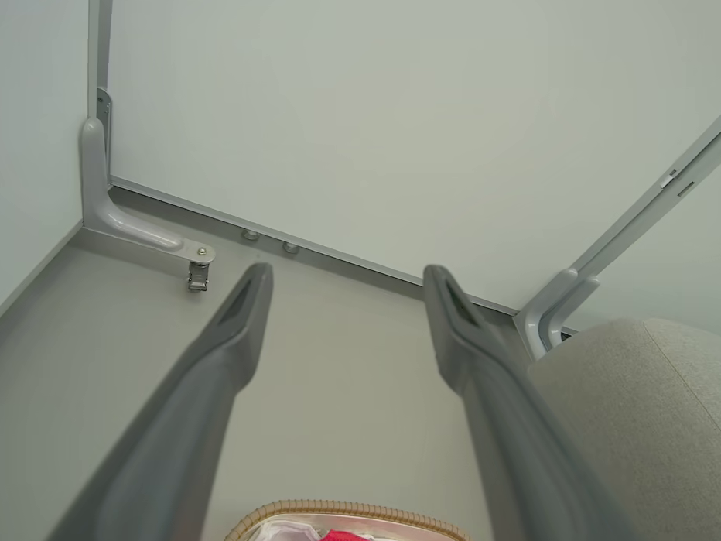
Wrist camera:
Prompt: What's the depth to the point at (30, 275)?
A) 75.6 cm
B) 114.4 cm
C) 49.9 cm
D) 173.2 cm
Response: C)

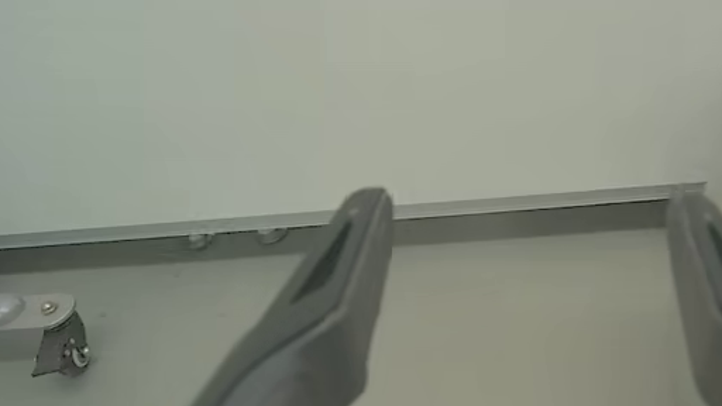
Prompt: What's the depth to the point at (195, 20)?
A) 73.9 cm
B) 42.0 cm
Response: A)

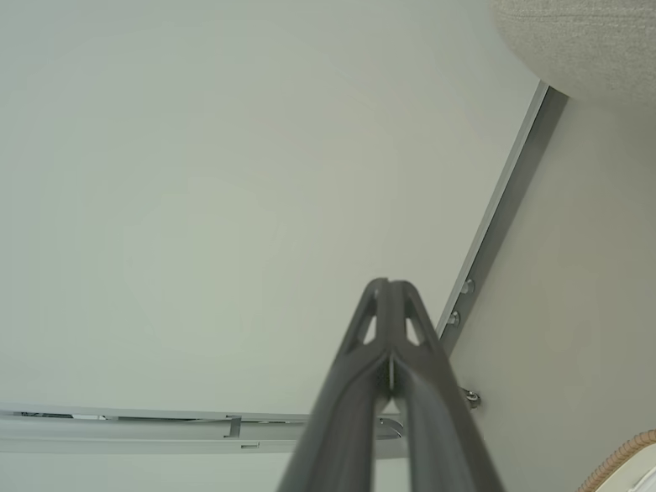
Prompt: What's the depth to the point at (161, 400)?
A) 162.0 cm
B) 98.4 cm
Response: B)

